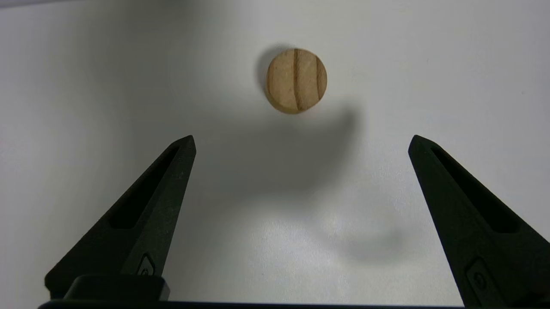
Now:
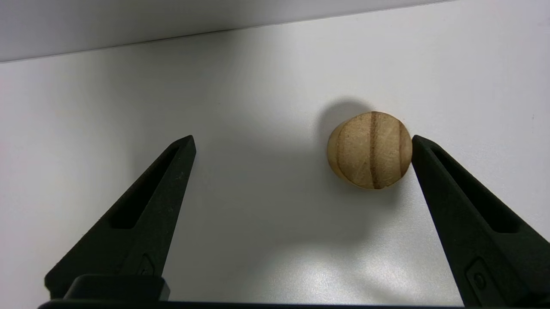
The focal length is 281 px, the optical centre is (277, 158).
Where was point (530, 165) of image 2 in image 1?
[429, 98]
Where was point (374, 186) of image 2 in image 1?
[298, 107]
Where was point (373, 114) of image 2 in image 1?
[295, 51]
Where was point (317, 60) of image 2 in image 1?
[256, 14]
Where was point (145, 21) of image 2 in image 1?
out of view
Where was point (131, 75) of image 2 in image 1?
[93, 27]
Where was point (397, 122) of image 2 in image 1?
[314, 57]
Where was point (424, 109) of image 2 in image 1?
[345, 54]
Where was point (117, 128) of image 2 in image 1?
[83, 73]
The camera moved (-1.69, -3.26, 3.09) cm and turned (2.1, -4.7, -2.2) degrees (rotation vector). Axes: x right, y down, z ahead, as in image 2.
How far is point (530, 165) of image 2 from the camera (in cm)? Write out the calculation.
In image 1: (429, 98)
Lens distortion: small
Corrected for the turn = (429, 98) rotated by (-2.1, 4.7, 2.2) degrees = (461, 113)
Disparity in x = 461 - 530 = -69 px
Pixels from centre = 461 - 277 = 184 px
Depth = (focal length * move right - pixels from centre * move ahead) / disparity = (281 * (-1.69) - 184 * 3.09) / (-69) = (-474.89 - 568.56) / (-69) = -1043.45 / (-69) = 15.1 cm
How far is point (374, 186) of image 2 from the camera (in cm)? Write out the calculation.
In image 1: (298, 107)
Lens distortion: small
Corrected for the turn = (298, 107) rotated by (-2.1, 4.7, 2.2) degrees = (323, 118)
Disparity in y = 118 - 186 = -68 px
Pixels from centre = 118 - 158 = -40 px
Depth = (focal length * move down - pixels from centre * move ahead) / disparity = (281 * (-3.26) - (-40) * 3.09) / (-68) = (-916.06 - (-123.6)) / (-68) = -792.46 / (-68) = 11.7 cm
